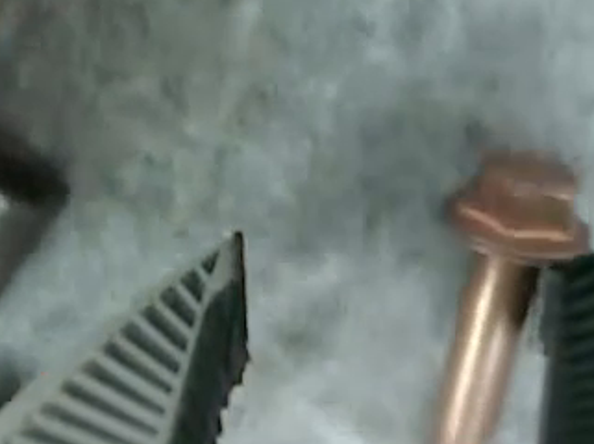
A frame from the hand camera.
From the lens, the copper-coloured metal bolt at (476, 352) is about 12.4 cm away.
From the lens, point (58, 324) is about 14.5 cm away.
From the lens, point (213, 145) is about 12.6 cm away.
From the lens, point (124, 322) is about 10.8 cm away.
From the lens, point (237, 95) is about 12.2 cm away.
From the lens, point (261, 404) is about 14.4 cm away.
